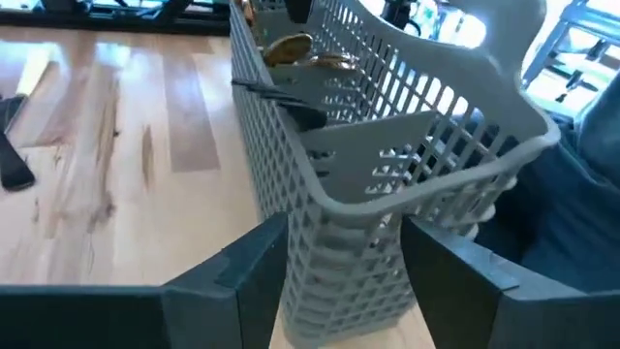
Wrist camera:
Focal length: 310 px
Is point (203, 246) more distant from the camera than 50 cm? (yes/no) no
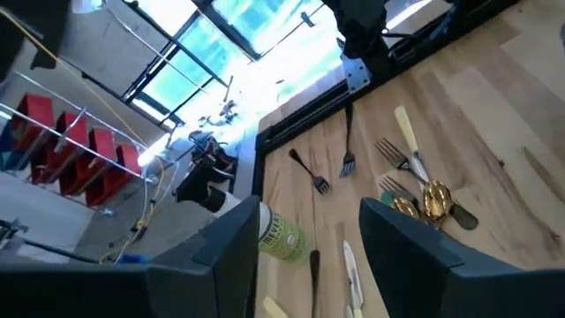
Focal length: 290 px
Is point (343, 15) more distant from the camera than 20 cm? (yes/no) yes
